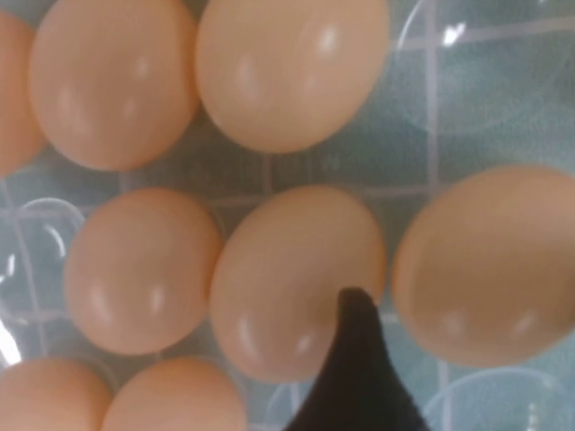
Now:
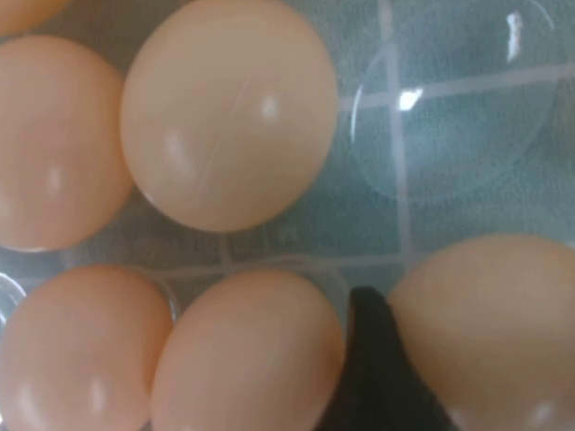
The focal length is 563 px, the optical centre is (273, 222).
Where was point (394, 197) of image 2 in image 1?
[425, 133]
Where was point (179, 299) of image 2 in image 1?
[225, 225]
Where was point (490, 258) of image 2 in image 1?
[511, 177]
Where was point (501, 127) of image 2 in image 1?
[524, 70]
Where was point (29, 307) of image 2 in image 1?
[97, 220]
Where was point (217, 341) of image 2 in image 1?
[270, 246]
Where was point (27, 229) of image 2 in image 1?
[104, 147]
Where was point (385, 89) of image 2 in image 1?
[423, 34]
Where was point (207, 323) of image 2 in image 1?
[261, 231]
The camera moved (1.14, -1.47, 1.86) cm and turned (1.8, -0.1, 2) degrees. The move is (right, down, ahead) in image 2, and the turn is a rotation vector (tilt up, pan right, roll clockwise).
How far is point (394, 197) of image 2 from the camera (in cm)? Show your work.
In image 1: (425, 133)
Lens distortion: small
Without the rotation = (425, 133) rotated by (-1.8, 0.1, -2) degrees = (422, 146)
Parallax in y = 146 - 197 = -51 px
Pixels from centre = 146 - 222 = -76 px
Depth = (focal length × move down - pixels from centre × move ahead) / parallax = (563 × (-1.47) - (-76) × 1.86) / (-51) = (-827.61 - (-141.36)) / (-51) = -686.25 / (-51) = 13.5 cm
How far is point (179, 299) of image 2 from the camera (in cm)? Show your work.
In image 1: (225, 225)
Lens distortion: small
Without the rotation = (225, 225) rotated by (-1.8, 0.1, -2) degrees = (226, 244)
Parallax in y = 244 - 299 = -55 px
Pixels from centre = 244 - 222 = 22 px
Depth = (focal length × move down - pixels from centre × move ahead) / parallax = (563 × (-1.47) - 22 × 1.86) / (-55) = (-827.61 - 40.92) / (-55) = -868.53 / (-55) = 15.8 cm
